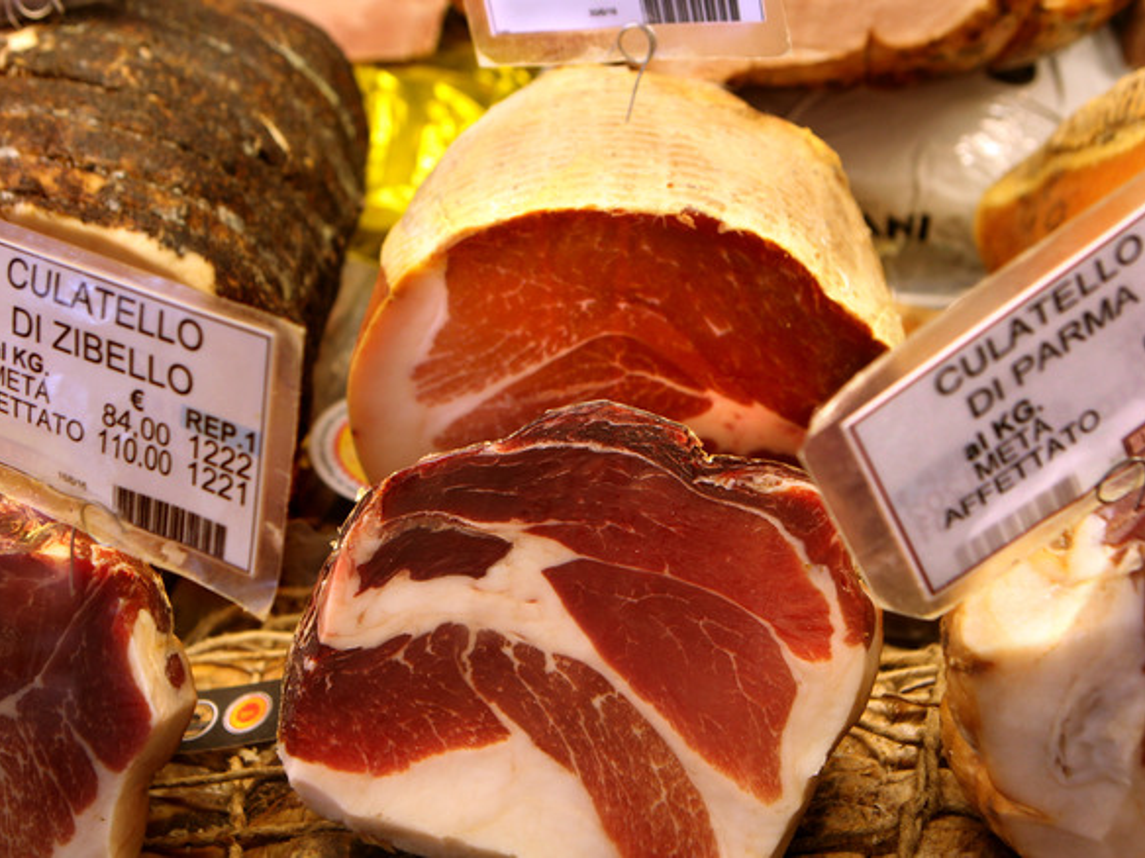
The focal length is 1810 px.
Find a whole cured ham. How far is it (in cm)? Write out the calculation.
Pixel: (618, 275)
Opposite edges: (367, 314), (869, 236)
Span in pixels = sqrt((869 - 367)^2 + (314 - 236)^2) = 508 px
True span ≈ 15.4 cm
Distance from the camera = focal length * true span / span in pixels = 1810 * 15.4 / 508 = 54.9 cm
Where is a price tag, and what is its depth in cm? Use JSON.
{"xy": [1045, 386], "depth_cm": 43.1}
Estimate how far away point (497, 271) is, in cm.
54.1
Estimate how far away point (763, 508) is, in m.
0.49
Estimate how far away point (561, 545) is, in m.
0.49
